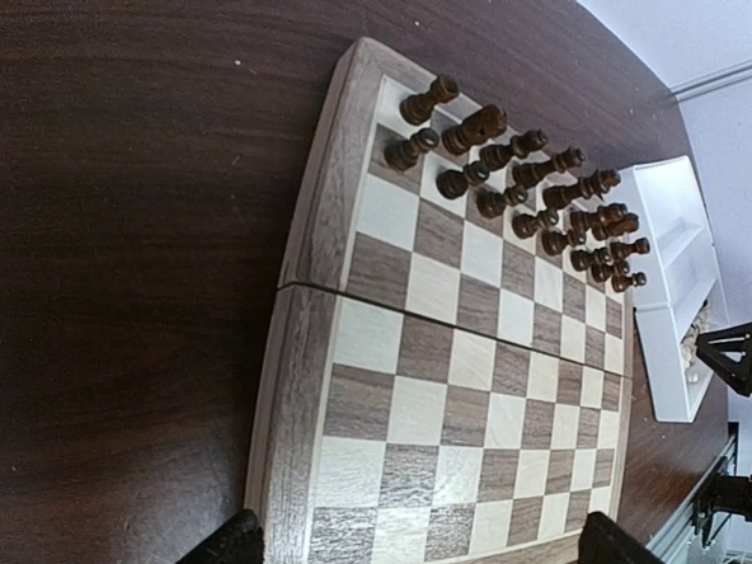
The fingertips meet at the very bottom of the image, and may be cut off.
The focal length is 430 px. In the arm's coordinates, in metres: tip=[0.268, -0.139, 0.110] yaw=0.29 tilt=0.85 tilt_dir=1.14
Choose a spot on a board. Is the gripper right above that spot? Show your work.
Board: at (438, 441)
Going straight down, the gripper lands at: (302, 480)
Gap right in the image ≈ 0.069 m
Gap up in the image ≈ 0.012 m
Image right, in the arm's axes = (cos(yaw), sin(yaw)) = (cos(0.29), sin(0.29)) = (0.958, 0.286)
Image up, in the arm's axes = (-sin(yaw), cos(yaw)) = (-0.286, 0.958)
Move = gap right × image right + gap up × image up = 0.069 × (0.958, 0.286) + 0.012 × (-0.286, 0.958) = (0.063, 0.031) m
Goal = tip + move = (0.268, -0.139) + (0.063, 0.031) = (0.331, -0.108) m
Distance to move = √(0.063² + 0.031²) = 0.070 m
Lined up (within 0.02 m)? 0.070 ≥ 0.02, so no
